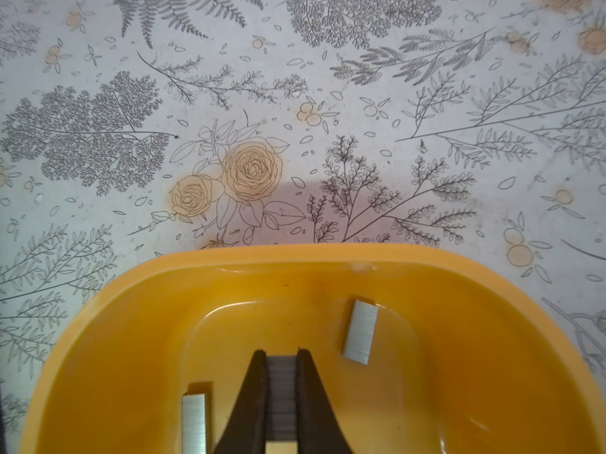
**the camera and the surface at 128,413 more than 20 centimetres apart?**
No

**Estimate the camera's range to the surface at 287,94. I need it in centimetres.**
17.2 centimetres

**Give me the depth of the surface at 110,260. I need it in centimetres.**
14.8 centimetres

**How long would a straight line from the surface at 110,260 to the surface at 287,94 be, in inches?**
6.0 inches

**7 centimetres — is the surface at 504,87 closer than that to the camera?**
No

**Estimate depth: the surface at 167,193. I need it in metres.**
0.157 metres

